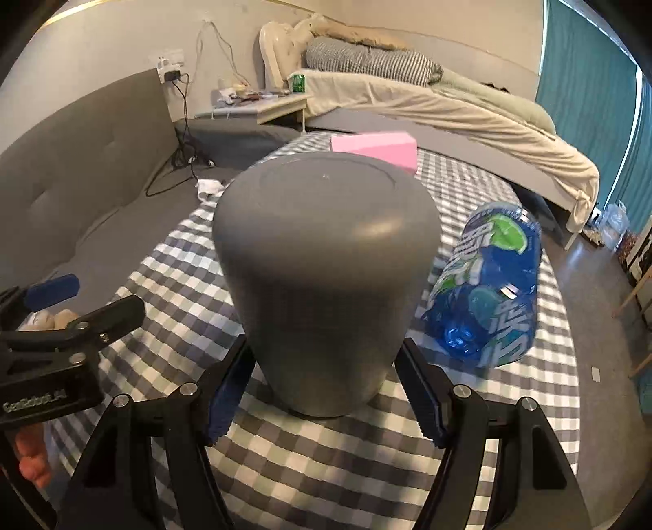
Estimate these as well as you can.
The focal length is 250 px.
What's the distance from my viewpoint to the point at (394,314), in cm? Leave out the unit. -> 6.3
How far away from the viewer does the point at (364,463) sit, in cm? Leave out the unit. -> 9.8
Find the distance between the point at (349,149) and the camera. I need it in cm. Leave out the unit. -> 24.8
